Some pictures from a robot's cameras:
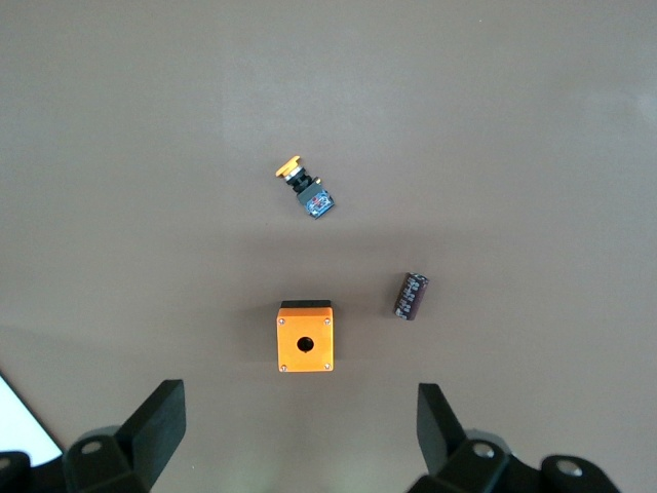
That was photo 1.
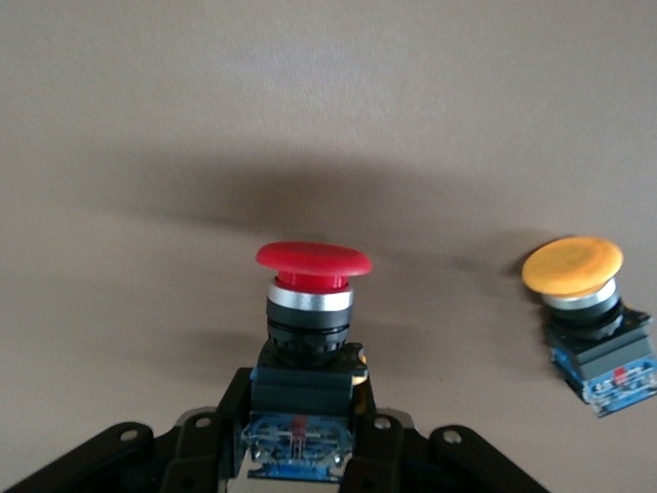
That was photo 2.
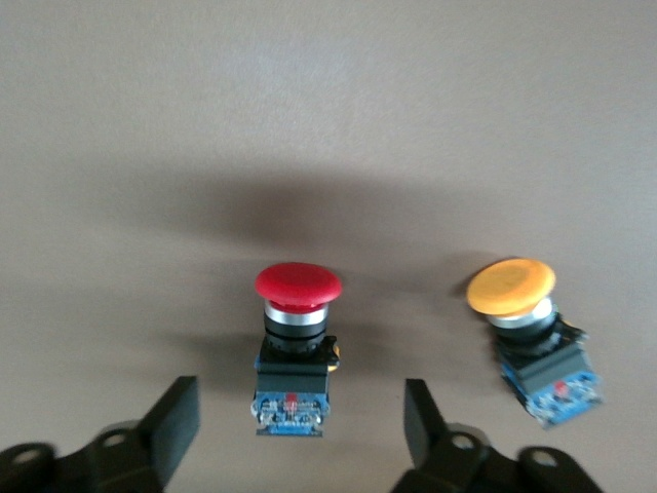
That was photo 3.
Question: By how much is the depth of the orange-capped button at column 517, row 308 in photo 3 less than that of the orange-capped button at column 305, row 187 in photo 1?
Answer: 13.1 inches

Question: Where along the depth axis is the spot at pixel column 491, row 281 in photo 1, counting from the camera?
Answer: approximately 22.6 inches

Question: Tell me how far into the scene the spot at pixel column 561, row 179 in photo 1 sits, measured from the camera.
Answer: approximately 21.5 inches

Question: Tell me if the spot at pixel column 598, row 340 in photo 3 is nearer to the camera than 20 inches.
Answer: yes

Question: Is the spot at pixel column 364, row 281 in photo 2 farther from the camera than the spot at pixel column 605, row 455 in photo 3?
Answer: no

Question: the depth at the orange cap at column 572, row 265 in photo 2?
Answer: approximately 6.8 inches

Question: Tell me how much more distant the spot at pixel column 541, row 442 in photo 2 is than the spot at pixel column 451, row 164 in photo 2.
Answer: approximately 1.7 inches

